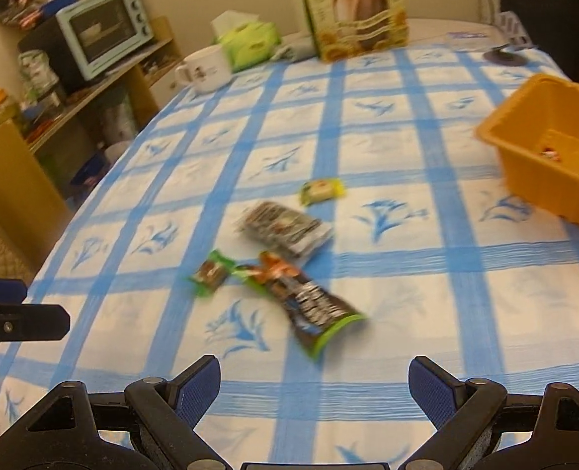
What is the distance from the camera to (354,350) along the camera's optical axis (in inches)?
9.33

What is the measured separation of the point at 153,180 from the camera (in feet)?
1.62

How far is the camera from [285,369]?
9.45 inches

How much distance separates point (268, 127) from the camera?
510 mm

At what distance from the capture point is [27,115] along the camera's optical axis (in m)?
0.95

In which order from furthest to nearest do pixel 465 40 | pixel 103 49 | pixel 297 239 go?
pixel 103 49
pixel 465 40
pixel 297 239

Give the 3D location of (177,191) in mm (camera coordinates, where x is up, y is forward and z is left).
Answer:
(55, 449, 140)

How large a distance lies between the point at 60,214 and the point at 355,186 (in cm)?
88.4

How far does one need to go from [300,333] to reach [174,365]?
0.344ft

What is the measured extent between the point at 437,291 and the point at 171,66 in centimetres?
147.0

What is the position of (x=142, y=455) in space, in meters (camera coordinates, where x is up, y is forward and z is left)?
(-0.039, 0.055, 0.028)

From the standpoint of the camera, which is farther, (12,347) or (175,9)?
(175,9)

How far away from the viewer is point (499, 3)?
0.78 metres

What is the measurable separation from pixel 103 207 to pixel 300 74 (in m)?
0.42

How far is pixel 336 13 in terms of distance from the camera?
595 millimetres

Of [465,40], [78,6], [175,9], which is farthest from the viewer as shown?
[175,9]

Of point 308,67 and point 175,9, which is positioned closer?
point 308,67

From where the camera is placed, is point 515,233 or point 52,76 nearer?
point 515,233

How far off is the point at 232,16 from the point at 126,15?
2.616ft

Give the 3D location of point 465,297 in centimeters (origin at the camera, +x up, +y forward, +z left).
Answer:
(-4.2, 24.1, -12.5)

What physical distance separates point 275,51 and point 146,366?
0.71 meters

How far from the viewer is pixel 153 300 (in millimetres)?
323

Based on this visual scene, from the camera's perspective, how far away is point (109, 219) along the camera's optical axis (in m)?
0.46
